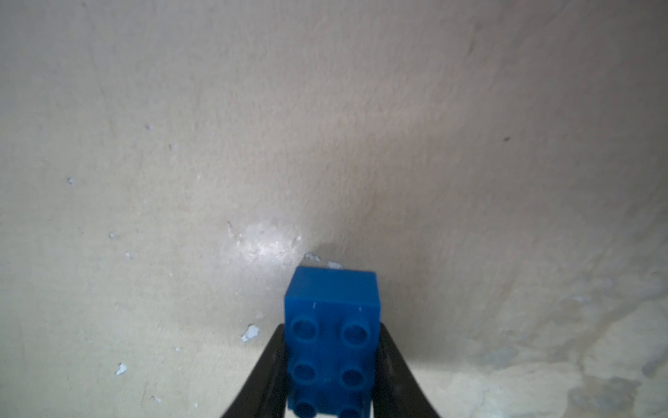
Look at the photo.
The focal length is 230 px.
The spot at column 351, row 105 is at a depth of 0.080 meters.
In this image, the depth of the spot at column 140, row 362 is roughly 0.122 meters.
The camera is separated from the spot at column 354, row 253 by 0.093 meters.
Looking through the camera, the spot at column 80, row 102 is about 0.091 meters away.
